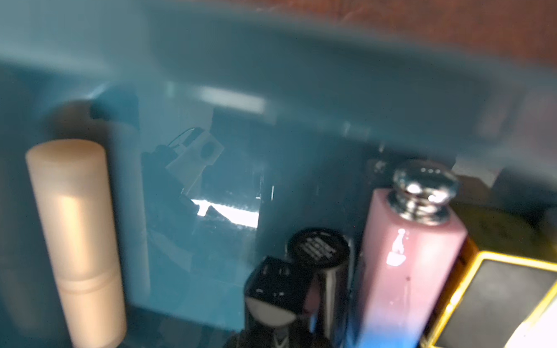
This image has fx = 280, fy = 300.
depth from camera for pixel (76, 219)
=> 8.9cm
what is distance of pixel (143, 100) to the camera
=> 8.7cm
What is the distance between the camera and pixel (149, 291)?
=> 12.2cm
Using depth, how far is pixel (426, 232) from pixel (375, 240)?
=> 1.3cm
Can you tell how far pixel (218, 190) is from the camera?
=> 9.6cm
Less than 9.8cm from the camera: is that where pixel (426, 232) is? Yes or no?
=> yes
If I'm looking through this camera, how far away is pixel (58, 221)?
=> 8.9cm
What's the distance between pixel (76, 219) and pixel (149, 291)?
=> 4.9cm
